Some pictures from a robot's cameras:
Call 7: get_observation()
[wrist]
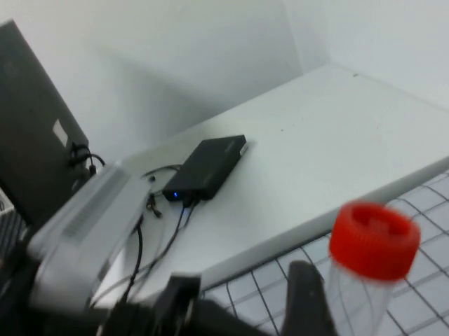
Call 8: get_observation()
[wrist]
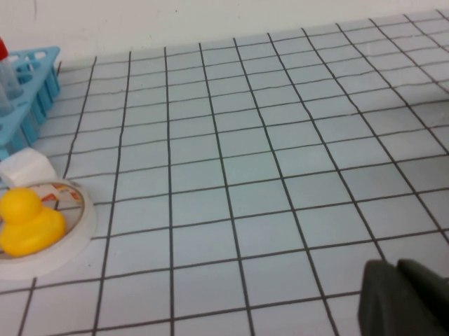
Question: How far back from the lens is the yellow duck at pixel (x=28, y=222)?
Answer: About 0.288 m.

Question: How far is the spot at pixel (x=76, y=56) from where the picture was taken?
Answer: About 0.534 m.

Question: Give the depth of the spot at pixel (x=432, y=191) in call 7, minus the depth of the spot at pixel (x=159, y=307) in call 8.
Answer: 0.333 m.

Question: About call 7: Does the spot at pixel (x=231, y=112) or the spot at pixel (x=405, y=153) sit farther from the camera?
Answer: The spot at pixel (x=231, y=112).

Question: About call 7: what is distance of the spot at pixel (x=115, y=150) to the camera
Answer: About 1.333 m.

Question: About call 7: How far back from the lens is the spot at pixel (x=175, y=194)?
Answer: About 0.874 m.

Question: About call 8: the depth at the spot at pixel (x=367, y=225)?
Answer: About 0.297 m.

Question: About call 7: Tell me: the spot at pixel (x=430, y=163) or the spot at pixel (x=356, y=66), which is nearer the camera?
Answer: The spot at pixel (x=430, y=163).

